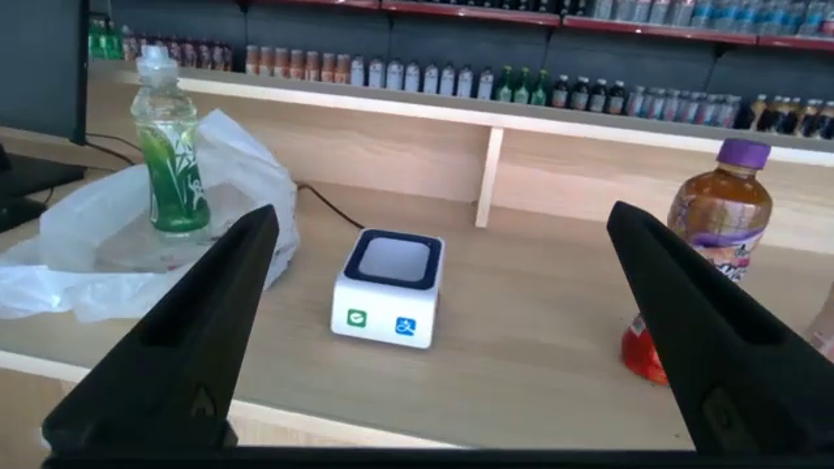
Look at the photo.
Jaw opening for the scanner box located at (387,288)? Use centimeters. About 8.5 centimeters.
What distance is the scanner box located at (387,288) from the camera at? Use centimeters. About 34.8 centimeters.
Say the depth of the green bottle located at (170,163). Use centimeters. About 45.8 centimeters.
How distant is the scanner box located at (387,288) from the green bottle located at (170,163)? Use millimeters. About 293 millimeters.
